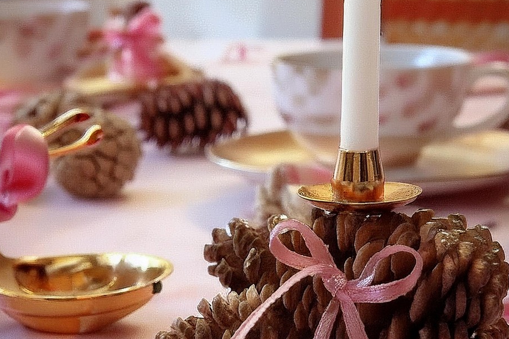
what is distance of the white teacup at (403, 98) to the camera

28.7 inches

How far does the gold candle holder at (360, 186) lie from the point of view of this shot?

18.6 inches

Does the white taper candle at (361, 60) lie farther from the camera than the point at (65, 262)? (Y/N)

N

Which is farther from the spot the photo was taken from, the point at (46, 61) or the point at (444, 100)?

the point at (46, 61)

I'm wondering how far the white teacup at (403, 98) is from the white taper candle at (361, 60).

10.4 inches

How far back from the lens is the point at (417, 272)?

18.2 inches

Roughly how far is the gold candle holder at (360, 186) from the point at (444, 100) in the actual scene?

10.8 inches

